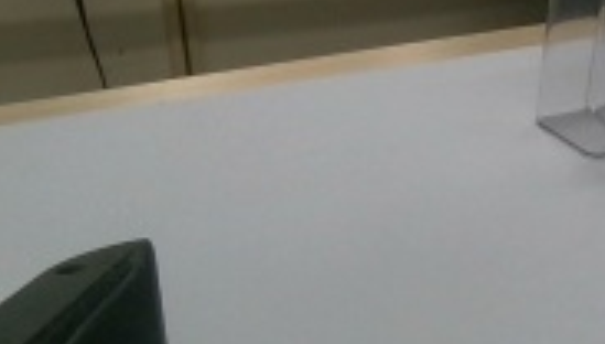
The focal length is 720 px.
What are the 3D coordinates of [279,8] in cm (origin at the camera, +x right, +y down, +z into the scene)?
(-4.3, -36.0, 165.0)

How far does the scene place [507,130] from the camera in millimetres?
417

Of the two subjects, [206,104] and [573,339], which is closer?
[573,339]

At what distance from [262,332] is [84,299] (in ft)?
0.653

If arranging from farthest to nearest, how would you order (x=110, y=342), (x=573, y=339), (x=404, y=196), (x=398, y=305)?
(x=404, y=196) > (x=398, y=305) > (x=573, y=339) > (x=110, y=342)

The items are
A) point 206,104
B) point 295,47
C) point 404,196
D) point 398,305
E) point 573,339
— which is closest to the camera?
point 573,339

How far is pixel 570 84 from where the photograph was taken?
386 millimetres

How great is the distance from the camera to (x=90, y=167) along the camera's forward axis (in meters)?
0.397

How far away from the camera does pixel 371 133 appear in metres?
0.421

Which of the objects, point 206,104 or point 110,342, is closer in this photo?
point 110,342

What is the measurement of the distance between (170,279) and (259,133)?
0.463ft

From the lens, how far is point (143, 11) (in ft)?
5.043

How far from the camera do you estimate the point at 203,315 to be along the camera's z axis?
0.281 metres

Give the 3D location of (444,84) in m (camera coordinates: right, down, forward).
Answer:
(0.097, -0.059, 0.484)

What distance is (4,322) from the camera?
0.073m

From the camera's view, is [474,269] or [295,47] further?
[295,47]

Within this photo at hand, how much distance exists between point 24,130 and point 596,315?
328mm

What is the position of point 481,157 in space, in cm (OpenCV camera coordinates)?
(9.8, -0.8, 38.7)

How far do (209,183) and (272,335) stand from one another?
12.5 cm

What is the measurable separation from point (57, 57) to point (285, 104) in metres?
1.148

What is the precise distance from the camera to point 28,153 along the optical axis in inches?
16.24

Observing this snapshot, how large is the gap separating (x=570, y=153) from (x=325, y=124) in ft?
0.471

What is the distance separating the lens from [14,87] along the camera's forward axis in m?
1.494
